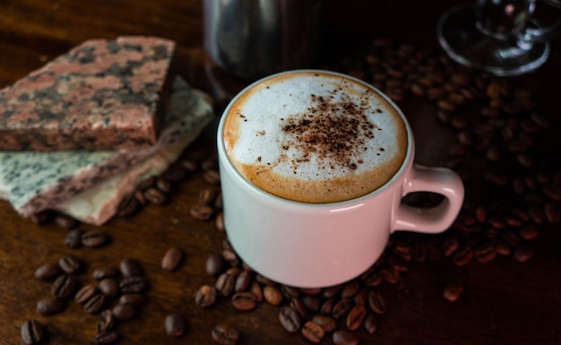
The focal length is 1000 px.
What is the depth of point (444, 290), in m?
0.466
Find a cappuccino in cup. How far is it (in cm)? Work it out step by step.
Location: (321, 177)
Edges: (217, 140), (452, 222)
Apparent span = √((452 − 217)² + (222 − 140)²) = 249 px
Real span ≈ 10.8 cm
Depth = focal length × real span / apparent span = 1000 × 10.8 / 249 = 43.4 cm
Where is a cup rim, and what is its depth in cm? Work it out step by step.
Location: (277, 198)
Edges: (216, 137), (413, 153)
Apparent span = √((413 − 216)² + (153 − 137)²) = 198 px
Real span ≈ 8.4 cm
Depth = focal length × real span / apparent span = 1000 × 8.4 / 198 = 42.4 cm
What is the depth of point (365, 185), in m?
0.416
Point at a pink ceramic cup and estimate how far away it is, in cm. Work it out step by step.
Location: (329, 224)
Edges: (225, 228), (461, 201)
Apparent span = √((461 − 225)² + (228 − 201)²) = 238 px
Real span ≈ 10.4 cm
Depth = focal length × real span / apparent span = 1000 × 10.4 / 238 = 43.7 cm
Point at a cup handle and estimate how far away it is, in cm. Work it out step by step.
Location: (432, 213)
Edges: (409, 229), (452, 170)
Apparent span = √((452 − 409)² + (229 − 170)²) = 73 px
Real span ≈ 3.3 cm
Depth = focal length × real span / apparent span = 1000 × 3.3 / 73 = 45.2 cm
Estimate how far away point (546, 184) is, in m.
0.511
